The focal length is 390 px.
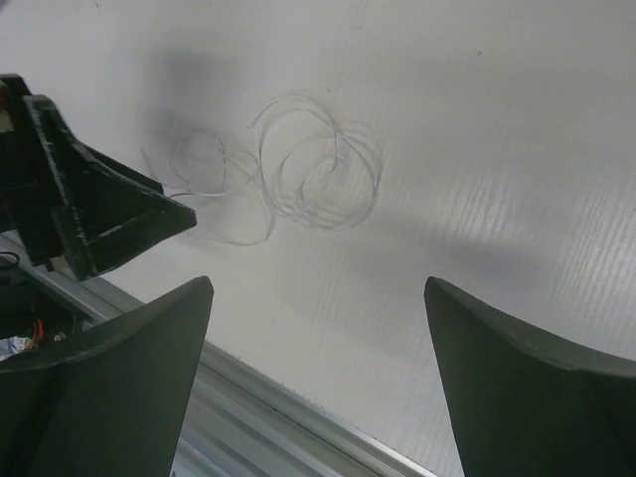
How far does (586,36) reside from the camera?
202mm

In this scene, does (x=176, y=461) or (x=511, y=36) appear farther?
(x=176, y=461)

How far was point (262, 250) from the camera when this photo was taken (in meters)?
0.309

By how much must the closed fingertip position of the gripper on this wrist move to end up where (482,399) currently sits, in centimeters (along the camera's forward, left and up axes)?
(-5.2, -4.3, -2.2)

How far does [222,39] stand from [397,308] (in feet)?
0.850

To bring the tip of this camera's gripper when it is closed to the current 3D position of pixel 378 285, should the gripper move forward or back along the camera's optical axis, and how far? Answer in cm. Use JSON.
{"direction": "forward", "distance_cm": 11.5}

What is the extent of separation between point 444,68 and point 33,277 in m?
0.513

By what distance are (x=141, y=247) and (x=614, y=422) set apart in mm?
249

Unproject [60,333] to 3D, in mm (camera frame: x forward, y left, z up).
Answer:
(442, 299, -103)

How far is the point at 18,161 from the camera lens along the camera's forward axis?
196mm

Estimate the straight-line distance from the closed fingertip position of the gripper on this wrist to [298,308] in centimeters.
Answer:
15.0

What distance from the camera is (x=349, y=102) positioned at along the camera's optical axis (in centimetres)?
26.8

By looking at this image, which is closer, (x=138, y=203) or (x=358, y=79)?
(x=138, y=203)

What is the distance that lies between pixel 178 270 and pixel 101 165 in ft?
0.515

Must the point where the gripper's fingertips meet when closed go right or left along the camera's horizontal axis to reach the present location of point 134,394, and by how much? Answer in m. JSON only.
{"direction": "left", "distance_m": 0.041}

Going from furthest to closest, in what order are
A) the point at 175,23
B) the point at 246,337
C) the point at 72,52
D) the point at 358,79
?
the point at 72,52 → the point at 175,23 → the point at 246,337 → the point at 358,79

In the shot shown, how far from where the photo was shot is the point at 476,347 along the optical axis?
10.1 centimetres

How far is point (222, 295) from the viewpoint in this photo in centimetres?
33.3

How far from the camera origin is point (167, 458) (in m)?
0.107

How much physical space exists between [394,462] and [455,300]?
0.655ft

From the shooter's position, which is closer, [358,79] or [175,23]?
[358,79]

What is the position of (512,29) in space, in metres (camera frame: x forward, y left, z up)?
(0.218, -0.110, 0.122)

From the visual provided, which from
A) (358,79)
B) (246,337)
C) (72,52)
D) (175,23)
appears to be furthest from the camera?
(72,52)

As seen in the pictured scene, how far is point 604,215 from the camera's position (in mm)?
201

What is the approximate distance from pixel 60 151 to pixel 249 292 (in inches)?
6.55

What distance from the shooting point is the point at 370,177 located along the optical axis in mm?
263

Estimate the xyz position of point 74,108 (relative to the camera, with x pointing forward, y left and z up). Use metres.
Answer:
(0.425, 0.271, 0.149)
